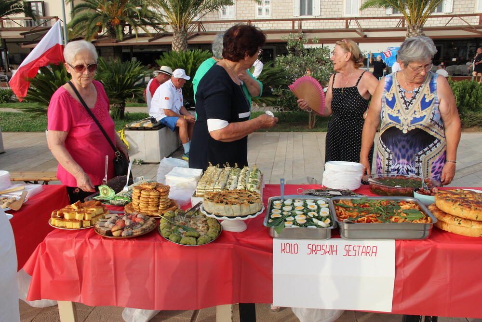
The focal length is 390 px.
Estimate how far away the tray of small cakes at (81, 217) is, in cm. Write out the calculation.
Edge pixels: (49, 218), (107, 213)
Physical span ~ 32.4 cm
Span in pixels = sqrt((107 - 49)**2 + (218 - 213)**2) = 58 px
Depth = focal length * physical span / span in pixels = 390 * 32.4 / 58 = 217.9 cm
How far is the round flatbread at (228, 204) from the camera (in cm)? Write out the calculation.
Edge pixels: (201, 205), (262, 201)
Physical span ~ 30.3 cm
Span in pixels = sqrt((262 - 201)**2 + (205 - 201)**2) = 61 px
Depth = focal length * physical span / span in pixels = 390 * 30.3 / 61 = 193.7 cm
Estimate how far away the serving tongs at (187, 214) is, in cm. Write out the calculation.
Edge pixels: (175, 216), (201, 204)
Physical span ~ 16.1 cm
Span in pixels = sqrt((201 - 175)**2 + (216 - 204)**2) = 29 px
Depth = focal length * physical span / span in pixels = 390 * 16.1 / 29 = 216.5 cm
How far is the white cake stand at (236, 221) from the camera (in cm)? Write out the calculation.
Edge pixels: (200, 210), (263, 211)
Physical span ~ 34.0 cm
Span in pixels = sqrt((263 - 200)**2 + (211 - 210)**2) = 63 px
Depth = focal length * physical span / span in pixels = 390 * 34.0 / 63 = 210.5 cm
